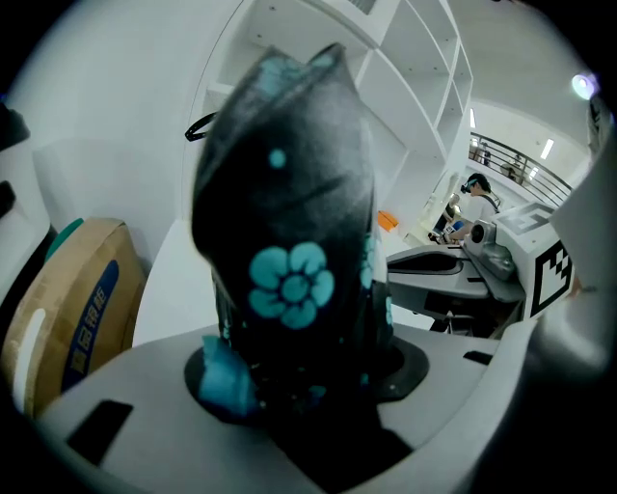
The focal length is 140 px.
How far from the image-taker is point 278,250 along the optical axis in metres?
0.057

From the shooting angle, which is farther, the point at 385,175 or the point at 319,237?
the point at 385,175

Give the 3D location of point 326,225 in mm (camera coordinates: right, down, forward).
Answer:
(8, -9, 61)

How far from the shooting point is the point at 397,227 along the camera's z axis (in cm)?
79.1

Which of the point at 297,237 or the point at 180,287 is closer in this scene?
the point at 297,237

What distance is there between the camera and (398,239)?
0.730 m

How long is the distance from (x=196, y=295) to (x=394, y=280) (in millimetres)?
230

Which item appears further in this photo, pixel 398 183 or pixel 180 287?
pixel 398 183

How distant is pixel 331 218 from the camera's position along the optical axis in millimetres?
62

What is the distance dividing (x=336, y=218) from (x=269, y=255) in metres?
0.033

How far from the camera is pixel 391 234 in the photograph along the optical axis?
2.441 ft

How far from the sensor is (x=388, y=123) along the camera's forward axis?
51.6 cm

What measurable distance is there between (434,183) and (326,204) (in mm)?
960

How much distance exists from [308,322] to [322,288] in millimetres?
16

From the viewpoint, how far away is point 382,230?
0.739 m

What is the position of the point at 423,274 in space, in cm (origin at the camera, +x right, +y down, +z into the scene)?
(9.2, 2.2, 9.7)

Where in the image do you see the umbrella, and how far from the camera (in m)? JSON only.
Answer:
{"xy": [288, 241], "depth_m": 0.057}

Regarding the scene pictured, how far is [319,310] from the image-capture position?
0.061 metres
